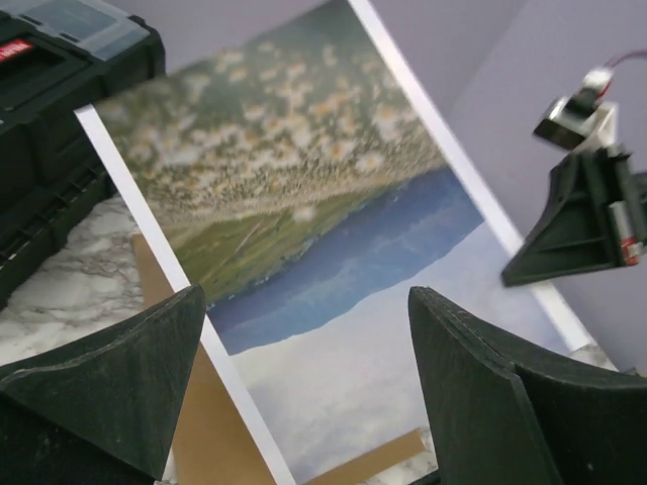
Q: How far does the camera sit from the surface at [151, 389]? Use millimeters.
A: 103
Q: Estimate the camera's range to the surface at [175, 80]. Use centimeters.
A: 37.9
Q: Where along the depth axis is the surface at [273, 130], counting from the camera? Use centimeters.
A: 37.5
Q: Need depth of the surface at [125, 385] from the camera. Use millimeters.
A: 90
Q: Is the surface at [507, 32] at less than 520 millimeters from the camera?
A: no
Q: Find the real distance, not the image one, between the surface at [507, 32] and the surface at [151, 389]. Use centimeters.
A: 108.6
